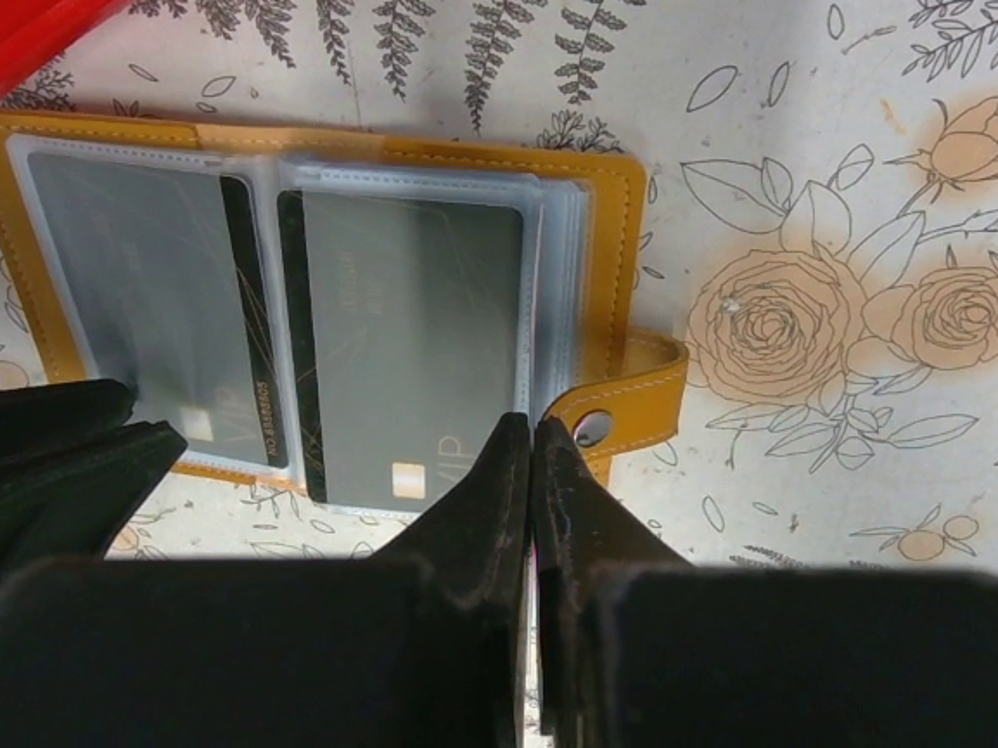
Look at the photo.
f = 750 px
1. Find the true width of the grey credit card at x=400, y=264. Round it.
~2 inches
2. How far off is the card holder at x=135, y=302 from whoever took this picture? Round it.
~7 inches
3. How long does the card holder at x=135, y=302 measure from end to end? Round it.
~7 inches
